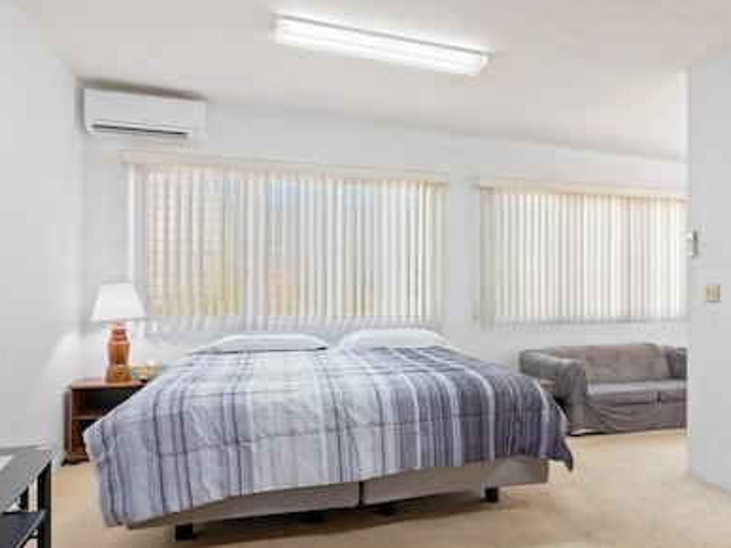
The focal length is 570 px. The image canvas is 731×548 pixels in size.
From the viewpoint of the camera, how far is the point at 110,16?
10.2ft

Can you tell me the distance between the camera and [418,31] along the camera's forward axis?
3.04m

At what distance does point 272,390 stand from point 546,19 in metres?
2.28

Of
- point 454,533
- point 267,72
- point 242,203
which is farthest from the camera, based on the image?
point 242,203

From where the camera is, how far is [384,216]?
481cm

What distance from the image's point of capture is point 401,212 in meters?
4.86

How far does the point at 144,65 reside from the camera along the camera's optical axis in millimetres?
3772

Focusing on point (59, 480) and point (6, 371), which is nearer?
point (6, 371)

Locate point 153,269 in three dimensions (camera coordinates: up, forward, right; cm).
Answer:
(3, 447, -154)

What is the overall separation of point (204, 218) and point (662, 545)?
3.67m

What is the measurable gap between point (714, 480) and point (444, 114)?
123 inches

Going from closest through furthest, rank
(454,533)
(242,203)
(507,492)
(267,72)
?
(454,533) → (507,492) → (267,72) → (242,203)

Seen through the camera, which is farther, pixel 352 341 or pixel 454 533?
pixel 352 341

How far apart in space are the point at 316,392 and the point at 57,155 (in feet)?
7.74

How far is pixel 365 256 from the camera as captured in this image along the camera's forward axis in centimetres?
477

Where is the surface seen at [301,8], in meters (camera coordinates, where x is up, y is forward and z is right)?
(1.30, 2.87, -0.30)

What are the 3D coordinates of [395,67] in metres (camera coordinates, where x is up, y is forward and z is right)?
(1.28, 3.55, 0.20)

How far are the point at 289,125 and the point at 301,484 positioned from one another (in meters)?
3.03

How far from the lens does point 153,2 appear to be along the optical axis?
2911 millimetres

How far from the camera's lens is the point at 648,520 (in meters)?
2.67

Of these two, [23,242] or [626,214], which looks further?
[626,214]

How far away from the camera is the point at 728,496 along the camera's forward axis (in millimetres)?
2933

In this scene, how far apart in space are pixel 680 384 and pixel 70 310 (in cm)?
479
